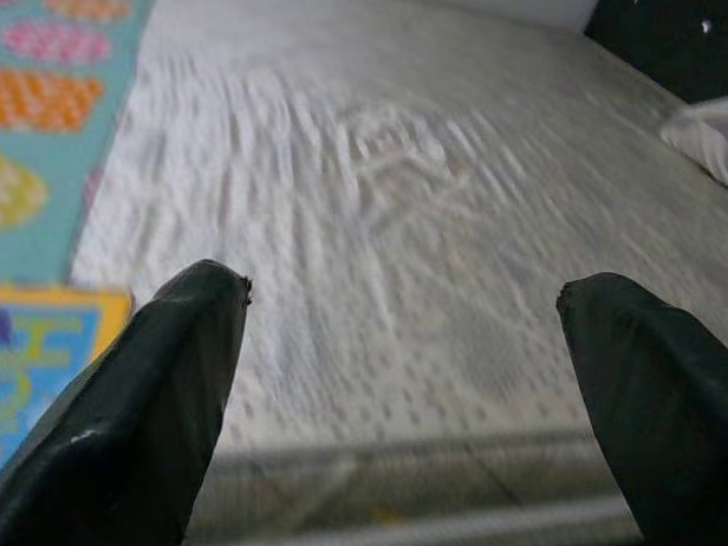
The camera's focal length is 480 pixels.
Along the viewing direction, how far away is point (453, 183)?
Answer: Estimated at 59.9 centimetres.
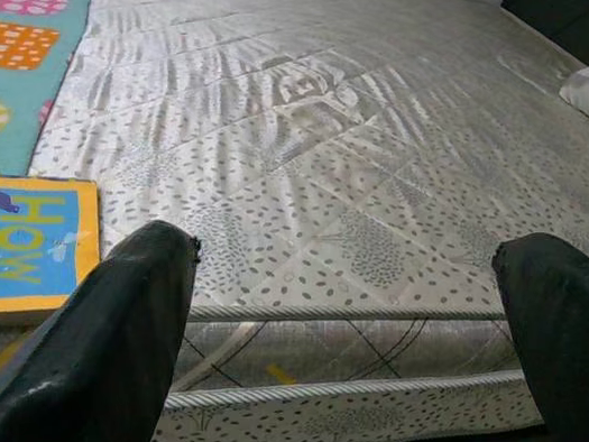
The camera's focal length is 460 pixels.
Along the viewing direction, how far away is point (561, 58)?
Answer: Estimated at 126.0 centimetres.
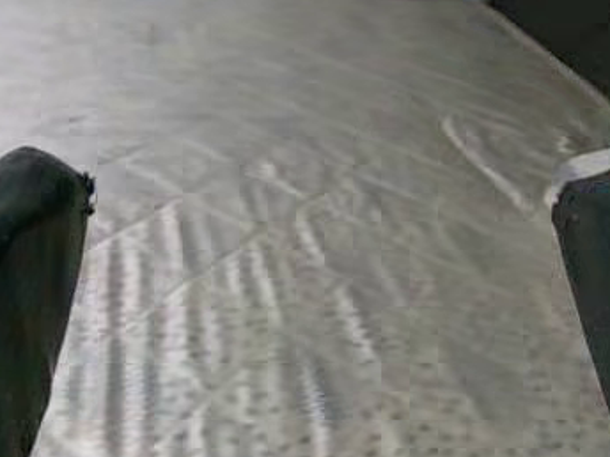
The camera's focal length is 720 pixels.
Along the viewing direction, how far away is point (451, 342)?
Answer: Estimated at 64.2 centimetres.
